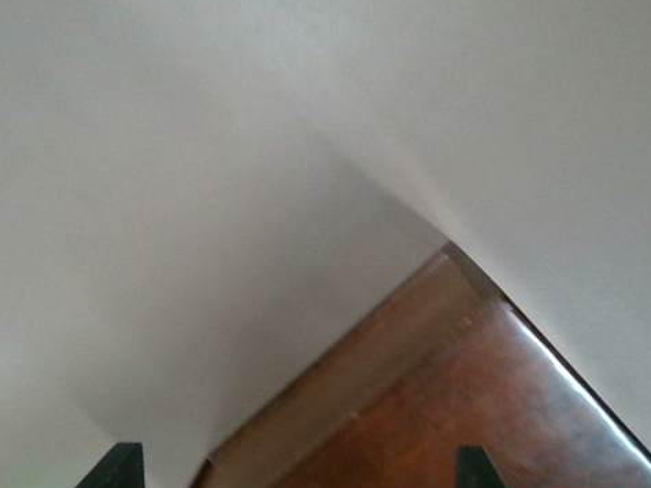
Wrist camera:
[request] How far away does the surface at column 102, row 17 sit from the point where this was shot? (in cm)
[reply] ~50.6 cm
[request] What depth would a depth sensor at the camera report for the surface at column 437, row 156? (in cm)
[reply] ~49.6 cm
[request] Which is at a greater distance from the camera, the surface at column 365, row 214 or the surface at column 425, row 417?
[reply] the surface at column 365, row 214
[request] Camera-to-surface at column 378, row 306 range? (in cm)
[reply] ~51.5 cm
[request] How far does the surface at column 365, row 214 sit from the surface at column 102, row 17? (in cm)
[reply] ~30.7 cm
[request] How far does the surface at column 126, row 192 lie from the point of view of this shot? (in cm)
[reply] ~52.8 cm
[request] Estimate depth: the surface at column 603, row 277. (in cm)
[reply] ~49.7 cm
